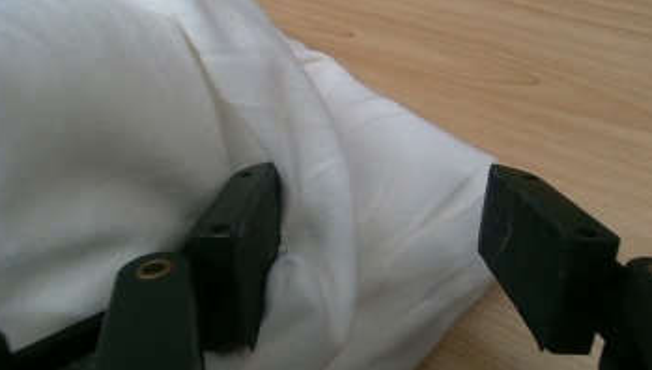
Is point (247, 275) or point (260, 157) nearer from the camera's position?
point (247, 275)

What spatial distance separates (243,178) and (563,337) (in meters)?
0.072

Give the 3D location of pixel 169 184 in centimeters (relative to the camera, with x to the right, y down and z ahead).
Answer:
(-3.5, 0.0, 9.3)

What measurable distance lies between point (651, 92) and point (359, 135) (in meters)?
0.127

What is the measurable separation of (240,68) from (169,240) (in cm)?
4.5

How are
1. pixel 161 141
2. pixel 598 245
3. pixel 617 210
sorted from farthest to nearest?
pixel 617 210 > pixel 161 141 > pixel 598 245

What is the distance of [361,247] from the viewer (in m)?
0.138

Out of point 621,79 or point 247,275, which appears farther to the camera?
point 621,79

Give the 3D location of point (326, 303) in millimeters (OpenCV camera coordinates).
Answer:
(0, 27, 93)

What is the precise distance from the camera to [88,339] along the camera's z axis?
6.7cm

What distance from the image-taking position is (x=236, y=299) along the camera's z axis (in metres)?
0.073

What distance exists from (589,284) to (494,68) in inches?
5.76

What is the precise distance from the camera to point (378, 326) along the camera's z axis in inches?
4.48

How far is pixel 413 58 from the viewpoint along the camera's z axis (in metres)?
0.203

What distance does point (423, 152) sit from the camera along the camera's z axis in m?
0.162

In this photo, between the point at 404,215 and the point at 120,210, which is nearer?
the point at 120,210

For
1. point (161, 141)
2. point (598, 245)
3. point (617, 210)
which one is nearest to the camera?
point (598, 245)

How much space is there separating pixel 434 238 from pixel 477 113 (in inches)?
2.92

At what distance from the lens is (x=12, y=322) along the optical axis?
7.6cm

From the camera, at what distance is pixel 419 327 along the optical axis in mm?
112

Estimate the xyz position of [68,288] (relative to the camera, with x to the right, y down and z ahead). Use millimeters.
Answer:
(-49, 20, 80)

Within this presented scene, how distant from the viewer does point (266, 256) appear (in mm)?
90

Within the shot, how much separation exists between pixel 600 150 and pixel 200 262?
15.9 cm
